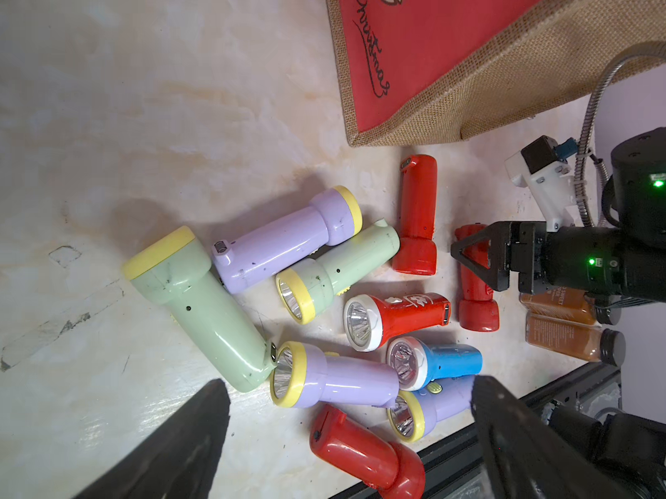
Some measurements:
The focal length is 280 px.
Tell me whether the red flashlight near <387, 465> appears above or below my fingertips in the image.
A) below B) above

A

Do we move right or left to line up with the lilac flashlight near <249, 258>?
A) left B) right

A

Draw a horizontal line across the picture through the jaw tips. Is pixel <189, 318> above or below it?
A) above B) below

A

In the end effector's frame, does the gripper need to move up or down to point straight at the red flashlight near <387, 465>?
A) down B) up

A

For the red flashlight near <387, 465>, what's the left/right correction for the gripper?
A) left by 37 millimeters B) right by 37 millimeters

B

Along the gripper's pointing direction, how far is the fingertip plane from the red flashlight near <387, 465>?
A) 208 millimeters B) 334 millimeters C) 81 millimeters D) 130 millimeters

C

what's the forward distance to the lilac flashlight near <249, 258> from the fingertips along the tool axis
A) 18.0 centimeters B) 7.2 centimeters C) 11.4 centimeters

C

